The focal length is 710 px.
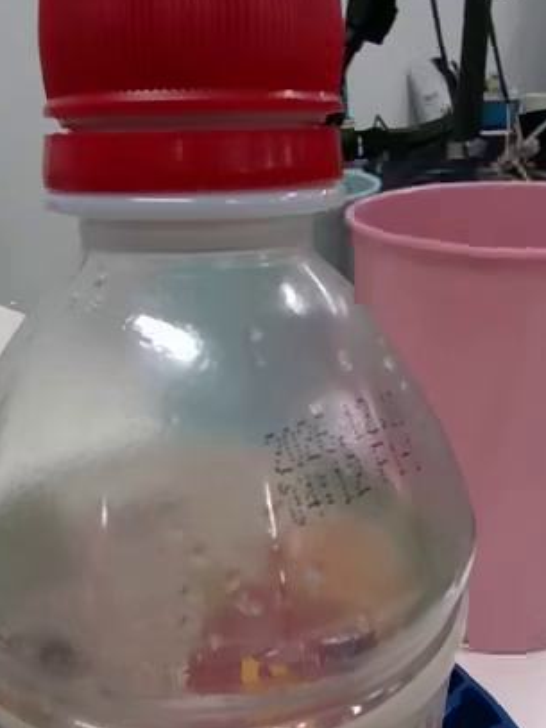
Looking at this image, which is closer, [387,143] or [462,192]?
[462,192]

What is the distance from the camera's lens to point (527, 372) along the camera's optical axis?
0.310 m

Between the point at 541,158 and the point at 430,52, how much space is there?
1.835m

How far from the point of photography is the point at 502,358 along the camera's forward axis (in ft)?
1.018

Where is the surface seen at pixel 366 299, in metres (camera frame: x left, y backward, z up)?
(-0.045, -0.357, 0.031)

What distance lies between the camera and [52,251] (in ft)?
5.338

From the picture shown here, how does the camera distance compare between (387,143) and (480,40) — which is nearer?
(480,40)

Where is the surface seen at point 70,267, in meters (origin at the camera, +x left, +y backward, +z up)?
(0.486, -1.673, 0.231)

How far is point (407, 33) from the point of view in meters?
2.379

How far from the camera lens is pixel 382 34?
102.5cm

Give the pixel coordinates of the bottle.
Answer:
[201, 562]

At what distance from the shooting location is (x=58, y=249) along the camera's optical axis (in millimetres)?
1638

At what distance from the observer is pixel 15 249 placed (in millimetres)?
1555

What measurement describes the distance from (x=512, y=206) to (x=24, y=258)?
4.426ft

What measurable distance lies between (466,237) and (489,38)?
55.1 cm

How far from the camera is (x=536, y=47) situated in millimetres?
3089

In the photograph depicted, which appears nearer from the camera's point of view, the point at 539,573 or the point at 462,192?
the point at 539,573

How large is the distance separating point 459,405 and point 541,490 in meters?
0.058
